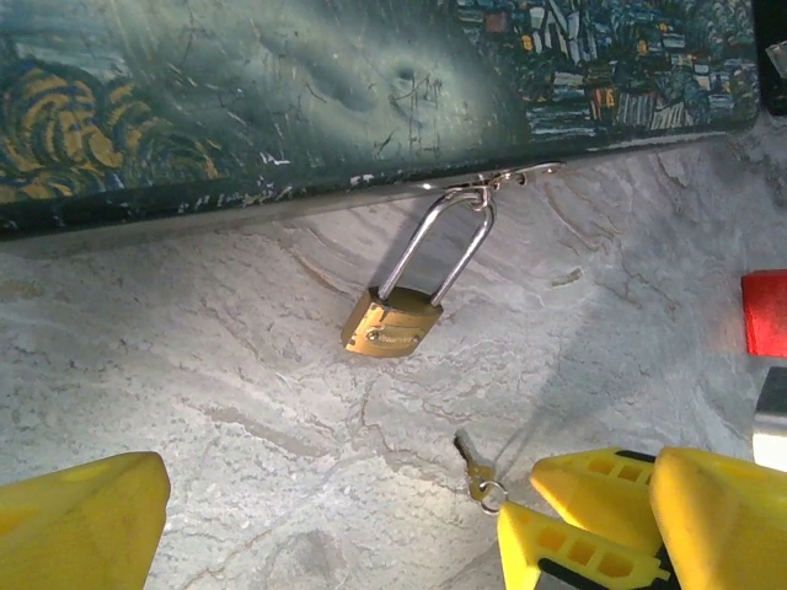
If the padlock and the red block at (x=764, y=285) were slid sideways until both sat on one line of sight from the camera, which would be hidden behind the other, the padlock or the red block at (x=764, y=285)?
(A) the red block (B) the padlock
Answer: A
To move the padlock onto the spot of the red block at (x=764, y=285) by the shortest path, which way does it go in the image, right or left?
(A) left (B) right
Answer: B
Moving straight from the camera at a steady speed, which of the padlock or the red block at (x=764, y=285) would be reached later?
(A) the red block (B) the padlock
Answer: A
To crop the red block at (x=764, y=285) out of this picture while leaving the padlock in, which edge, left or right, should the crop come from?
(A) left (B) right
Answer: B
